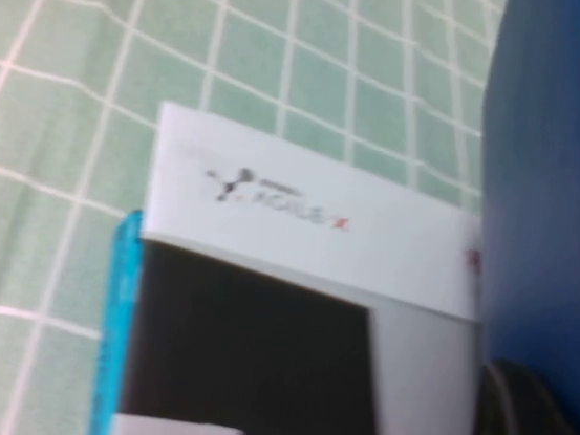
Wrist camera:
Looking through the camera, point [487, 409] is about 4.1 inches away.
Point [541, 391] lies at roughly 3.9 inches from the camera.
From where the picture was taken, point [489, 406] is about 4.1 inches away.
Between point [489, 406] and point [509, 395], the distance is 0.3 inches.
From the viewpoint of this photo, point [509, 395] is 3.8 inches away.
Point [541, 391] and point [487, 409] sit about 0.4 inches from each other.
